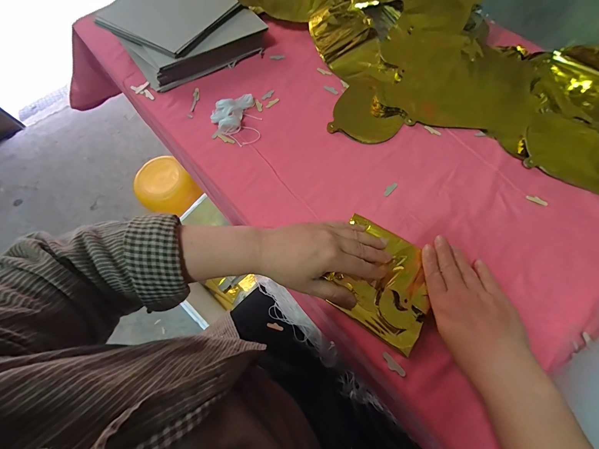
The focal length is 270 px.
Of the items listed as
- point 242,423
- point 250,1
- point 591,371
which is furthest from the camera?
point 250,1

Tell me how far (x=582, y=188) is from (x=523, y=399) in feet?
1.096

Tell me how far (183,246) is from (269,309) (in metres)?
0.241

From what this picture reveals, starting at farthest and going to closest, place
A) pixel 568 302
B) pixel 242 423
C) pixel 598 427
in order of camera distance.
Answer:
1. pixel 568 302
2. pixel 598 427
3. pixel 242 423

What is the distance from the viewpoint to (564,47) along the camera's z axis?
1.509 ft

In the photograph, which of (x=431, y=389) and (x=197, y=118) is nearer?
(x=431, y=389)

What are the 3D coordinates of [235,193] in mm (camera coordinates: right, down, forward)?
(-85, -41, 360)

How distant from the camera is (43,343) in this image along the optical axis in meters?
0.195

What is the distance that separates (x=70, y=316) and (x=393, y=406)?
433mm

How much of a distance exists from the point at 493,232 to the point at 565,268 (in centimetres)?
8.7

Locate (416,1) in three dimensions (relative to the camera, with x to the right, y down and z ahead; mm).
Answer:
(200, -382, 463)

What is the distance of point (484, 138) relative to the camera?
1.362 feet

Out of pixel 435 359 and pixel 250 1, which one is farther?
pixel 250 1

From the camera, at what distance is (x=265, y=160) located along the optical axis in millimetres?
390

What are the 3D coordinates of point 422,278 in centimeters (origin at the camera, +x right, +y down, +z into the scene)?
(14.6, 6.4, 32.1)

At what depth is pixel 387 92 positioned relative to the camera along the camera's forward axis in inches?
16.95

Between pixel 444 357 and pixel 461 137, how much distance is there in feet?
1.054

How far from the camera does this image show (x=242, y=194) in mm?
360

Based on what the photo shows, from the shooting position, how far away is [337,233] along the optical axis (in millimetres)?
304

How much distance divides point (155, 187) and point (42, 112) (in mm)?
1198

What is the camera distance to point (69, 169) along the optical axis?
4.334 ft

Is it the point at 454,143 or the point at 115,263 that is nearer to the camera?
the point at 115,263

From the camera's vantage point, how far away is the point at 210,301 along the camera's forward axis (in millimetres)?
992
